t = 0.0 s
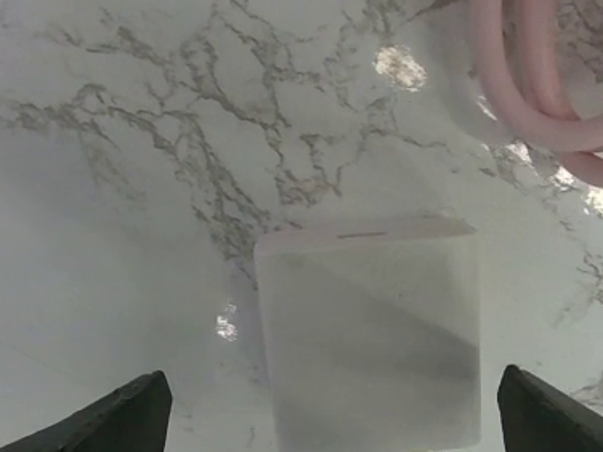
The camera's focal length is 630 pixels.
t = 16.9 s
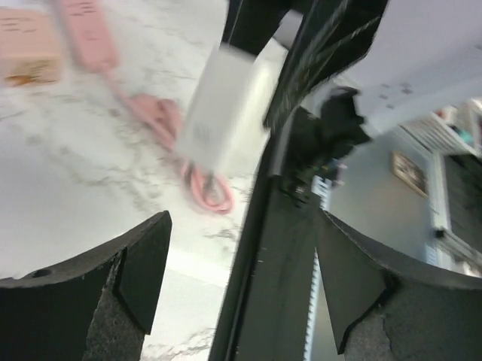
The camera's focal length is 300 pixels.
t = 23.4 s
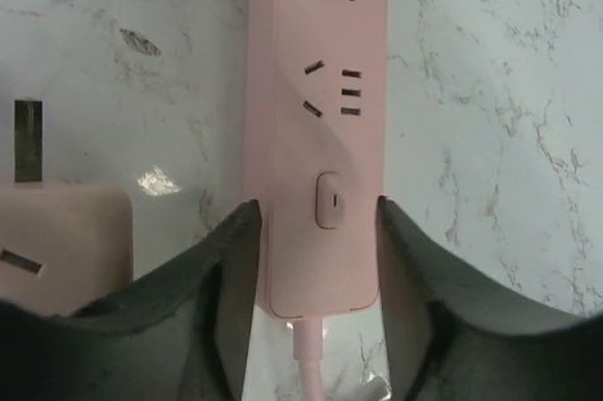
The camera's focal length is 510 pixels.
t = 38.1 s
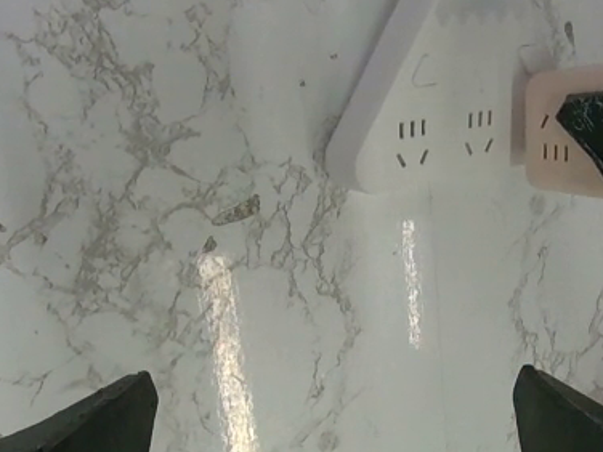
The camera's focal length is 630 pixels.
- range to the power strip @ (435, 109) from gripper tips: 20.0 centimeters
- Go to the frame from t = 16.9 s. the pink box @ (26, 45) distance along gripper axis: 21.5 centimeters
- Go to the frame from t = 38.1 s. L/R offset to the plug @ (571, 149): 11.0 centimeters to the right
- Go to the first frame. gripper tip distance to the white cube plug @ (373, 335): 1.6 centimeters
